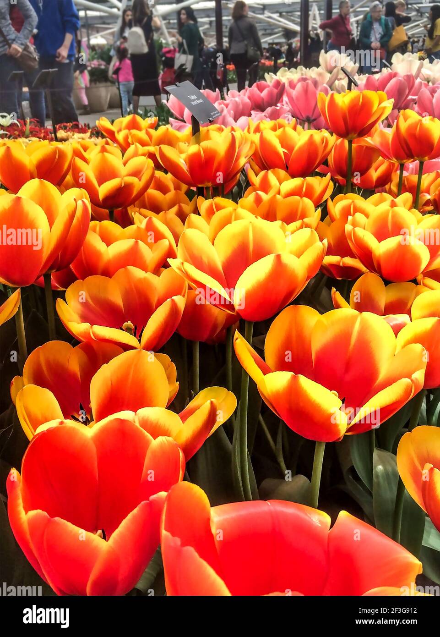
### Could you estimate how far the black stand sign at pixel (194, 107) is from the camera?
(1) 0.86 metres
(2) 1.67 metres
(2) 1.67 metres

